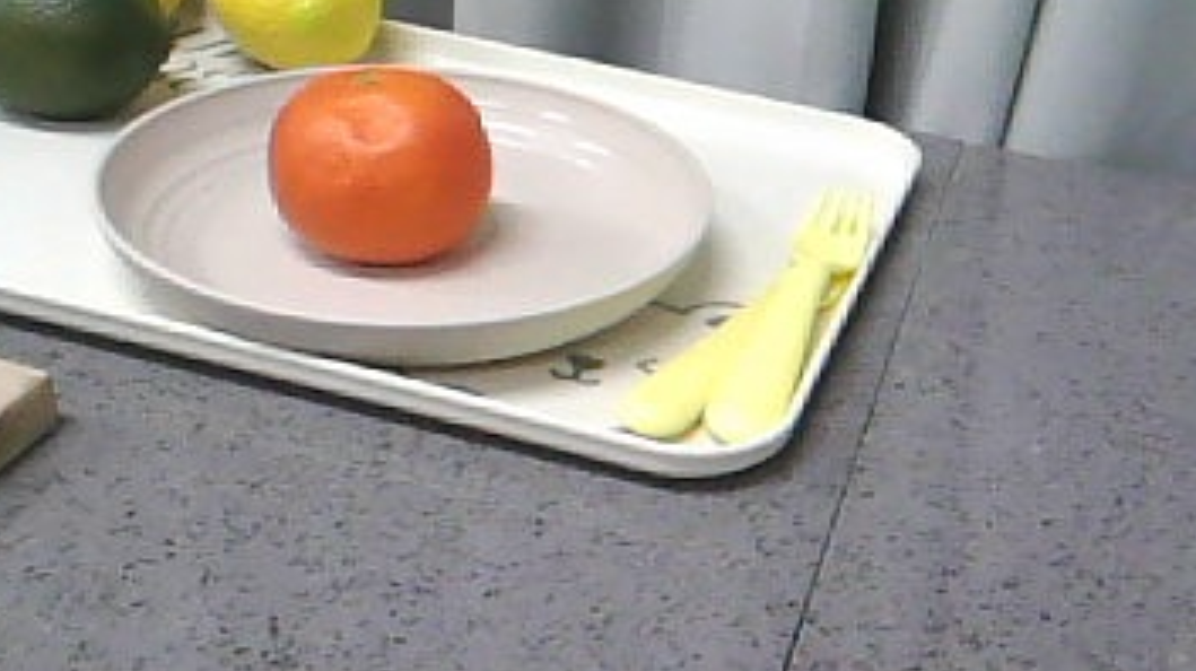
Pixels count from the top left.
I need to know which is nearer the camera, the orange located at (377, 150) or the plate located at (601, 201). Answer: orange
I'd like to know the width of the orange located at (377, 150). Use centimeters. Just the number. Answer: 6.8
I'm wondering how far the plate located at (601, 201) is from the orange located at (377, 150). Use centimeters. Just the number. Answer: 10.7
